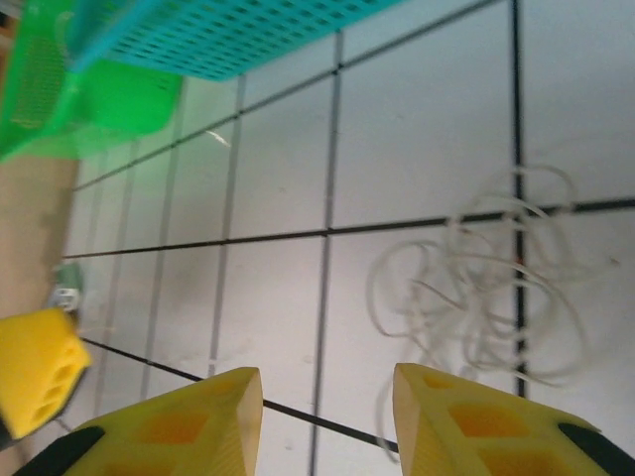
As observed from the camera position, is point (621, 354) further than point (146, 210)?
No

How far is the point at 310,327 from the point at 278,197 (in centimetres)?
8.7

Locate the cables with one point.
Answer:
(486, 288)

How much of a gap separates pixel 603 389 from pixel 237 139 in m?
0.26

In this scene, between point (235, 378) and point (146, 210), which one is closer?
point (235, 378)

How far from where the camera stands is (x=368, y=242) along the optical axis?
0.20m

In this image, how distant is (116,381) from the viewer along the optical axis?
0.38 m

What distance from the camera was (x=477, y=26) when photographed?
0.580 feet

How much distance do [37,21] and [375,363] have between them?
66.7 centimetres

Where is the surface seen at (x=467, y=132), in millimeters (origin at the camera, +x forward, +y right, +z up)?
(172, 66, 48)

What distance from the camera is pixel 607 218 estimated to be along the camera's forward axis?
0.434 ft

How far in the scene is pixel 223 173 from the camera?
0.30m

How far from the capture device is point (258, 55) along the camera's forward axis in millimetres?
262

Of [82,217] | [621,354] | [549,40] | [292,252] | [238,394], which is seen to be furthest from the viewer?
[82,217]

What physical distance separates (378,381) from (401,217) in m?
0.08

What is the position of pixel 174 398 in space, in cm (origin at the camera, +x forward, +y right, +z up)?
(7.5, -2.7, -3.0)

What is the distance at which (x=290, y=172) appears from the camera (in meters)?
0.25

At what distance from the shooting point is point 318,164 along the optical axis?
9.18 inches
